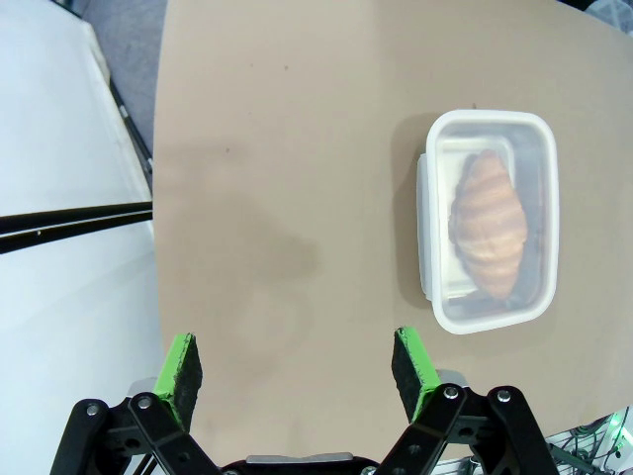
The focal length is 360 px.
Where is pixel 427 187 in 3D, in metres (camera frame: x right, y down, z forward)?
(0.103, -0.051, 0.319)

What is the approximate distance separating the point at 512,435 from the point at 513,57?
38.0cm

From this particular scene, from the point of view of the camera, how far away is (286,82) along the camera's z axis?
317 mm

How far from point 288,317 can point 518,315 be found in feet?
0.76

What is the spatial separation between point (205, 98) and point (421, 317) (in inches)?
12.19

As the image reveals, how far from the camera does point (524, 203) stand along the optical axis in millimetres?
337

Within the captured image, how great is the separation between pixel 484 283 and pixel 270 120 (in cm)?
26.6

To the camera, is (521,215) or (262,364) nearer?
(521,215)

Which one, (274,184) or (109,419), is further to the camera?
(274,184)

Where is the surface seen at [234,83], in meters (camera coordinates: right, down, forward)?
(-0.078, -0.153, 0.316)

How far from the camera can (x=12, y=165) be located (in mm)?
573

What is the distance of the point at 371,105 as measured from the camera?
322mm

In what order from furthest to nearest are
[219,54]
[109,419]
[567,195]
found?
[567,195]
[219,54]
[109,419]

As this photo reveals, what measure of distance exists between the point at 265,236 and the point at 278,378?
0.510 feet

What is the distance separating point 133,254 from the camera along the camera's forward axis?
95.7 centimetres

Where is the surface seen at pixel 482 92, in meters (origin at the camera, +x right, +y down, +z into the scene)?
(0.170, -0.153, 0.318)

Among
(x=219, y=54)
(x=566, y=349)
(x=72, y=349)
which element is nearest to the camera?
(x=219, y=54)

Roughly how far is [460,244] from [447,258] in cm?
1.9

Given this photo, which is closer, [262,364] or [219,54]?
[219,54]

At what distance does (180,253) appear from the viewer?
34.3cm

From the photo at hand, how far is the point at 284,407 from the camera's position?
375 mm

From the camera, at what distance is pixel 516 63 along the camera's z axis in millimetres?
312

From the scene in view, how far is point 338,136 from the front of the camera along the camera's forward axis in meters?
0.33
